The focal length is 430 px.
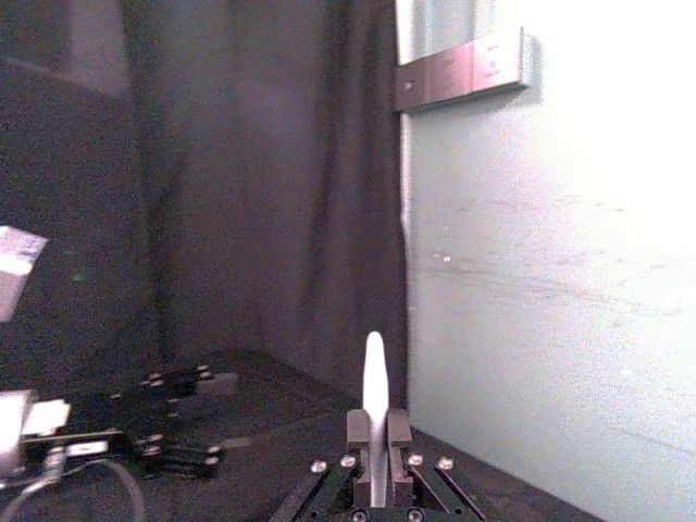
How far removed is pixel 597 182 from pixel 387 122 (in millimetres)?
402

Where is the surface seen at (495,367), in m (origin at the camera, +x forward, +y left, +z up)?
(0.772, -0.268, -0.190)

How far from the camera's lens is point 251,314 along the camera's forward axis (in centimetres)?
84.6

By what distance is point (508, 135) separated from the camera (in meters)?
0.719

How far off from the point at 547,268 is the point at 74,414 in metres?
0.654

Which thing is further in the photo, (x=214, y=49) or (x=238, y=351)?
(x=238, y=351)

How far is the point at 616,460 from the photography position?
2.073 feet

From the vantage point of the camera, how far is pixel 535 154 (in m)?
0.688

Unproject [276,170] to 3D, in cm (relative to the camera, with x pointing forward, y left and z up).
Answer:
(81.2, 13.3, 17.4)

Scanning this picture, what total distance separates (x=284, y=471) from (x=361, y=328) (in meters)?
0.467

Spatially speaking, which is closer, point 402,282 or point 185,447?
point 185,447

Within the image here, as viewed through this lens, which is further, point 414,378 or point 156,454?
point 414,378

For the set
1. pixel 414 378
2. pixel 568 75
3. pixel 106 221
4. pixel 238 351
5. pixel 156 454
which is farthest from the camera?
pixel 414 378

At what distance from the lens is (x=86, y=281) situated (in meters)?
0.680

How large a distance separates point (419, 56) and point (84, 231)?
67.4 cm

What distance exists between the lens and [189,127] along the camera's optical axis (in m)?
0.731

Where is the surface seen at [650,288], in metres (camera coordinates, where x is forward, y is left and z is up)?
(0.585, -0.418, -0.037)

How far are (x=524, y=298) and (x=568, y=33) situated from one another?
41.5 cm

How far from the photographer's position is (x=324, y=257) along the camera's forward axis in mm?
868

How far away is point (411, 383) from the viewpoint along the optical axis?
3.028ft

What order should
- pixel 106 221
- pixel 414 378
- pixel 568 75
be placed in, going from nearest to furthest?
pixel 568 75 → pixel 106 221 → pixel 414 378

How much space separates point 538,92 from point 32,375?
913mm

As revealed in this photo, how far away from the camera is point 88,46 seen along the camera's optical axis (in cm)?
63.7
